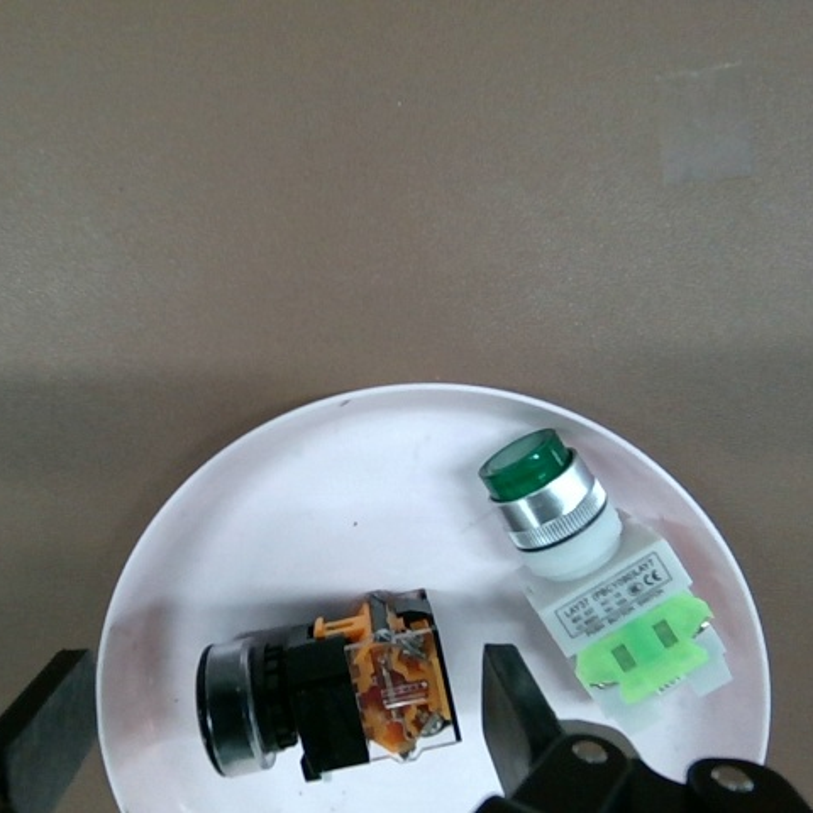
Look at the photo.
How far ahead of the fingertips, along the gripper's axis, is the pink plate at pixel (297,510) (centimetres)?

roughly 3.1cm

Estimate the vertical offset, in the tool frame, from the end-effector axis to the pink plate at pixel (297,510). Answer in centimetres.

up: 3.1cm

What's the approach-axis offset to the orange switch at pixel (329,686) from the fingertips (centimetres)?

roughly 0.5cm

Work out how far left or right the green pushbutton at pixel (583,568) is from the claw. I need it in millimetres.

right: 73mm

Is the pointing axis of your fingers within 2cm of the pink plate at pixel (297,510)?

no

